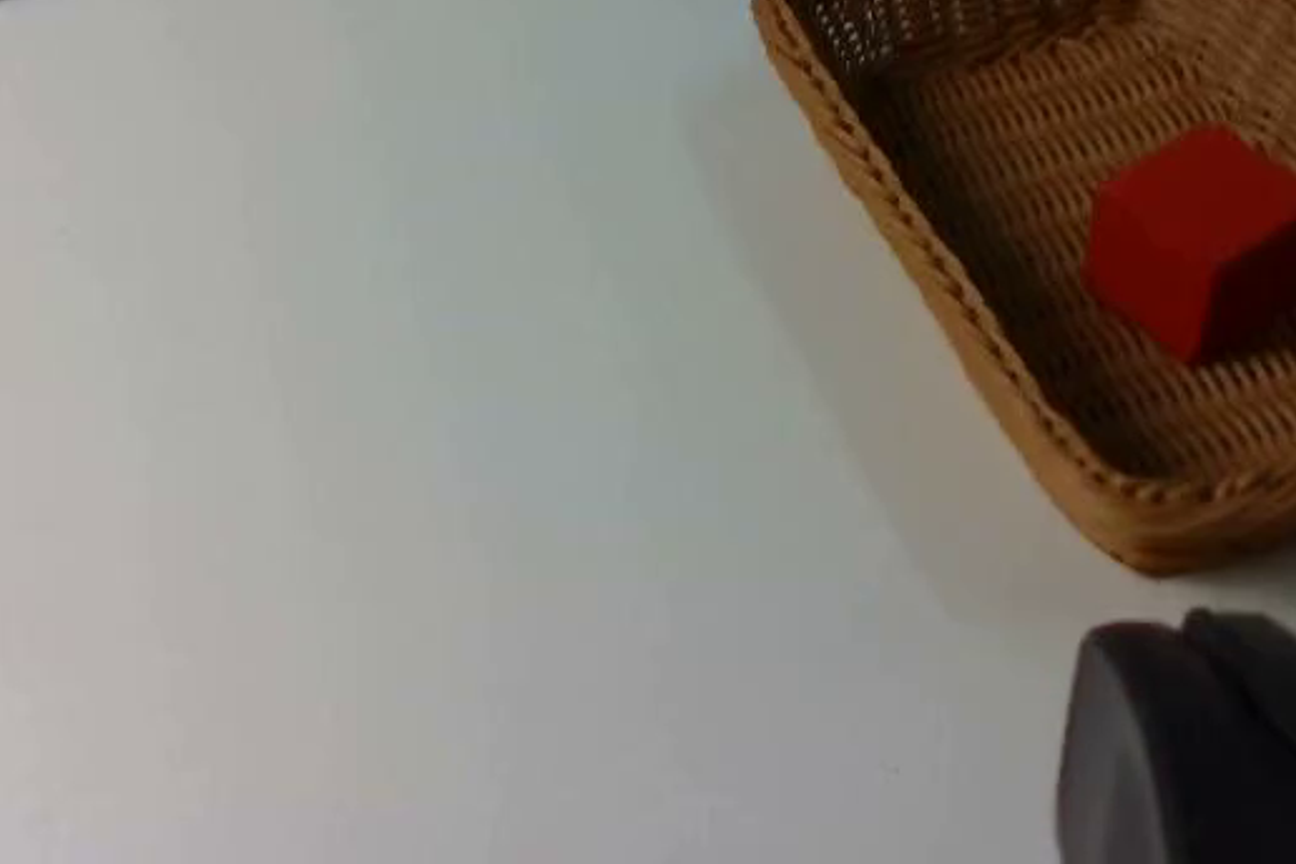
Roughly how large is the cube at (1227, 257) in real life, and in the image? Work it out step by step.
Physical span ≈ 7.0 cm
Edge pixels: (1117, 175), (1288, 303)
Apparent span = √((1288 - 1117)² + (303 - 175)²) = 214 px
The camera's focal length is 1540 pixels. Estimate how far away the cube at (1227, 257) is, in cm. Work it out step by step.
Depth = focal length · physical span / apparent span = 1540 · 7.0 / 214 = 50.4 cm
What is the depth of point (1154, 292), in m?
0.515
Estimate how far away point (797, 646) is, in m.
0.463
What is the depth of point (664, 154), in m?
0.632
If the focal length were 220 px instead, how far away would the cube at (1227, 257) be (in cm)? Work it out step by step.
Depth = focal length · physical span / apparent span = 220 · 7.0 / 214 = 7.2 cm
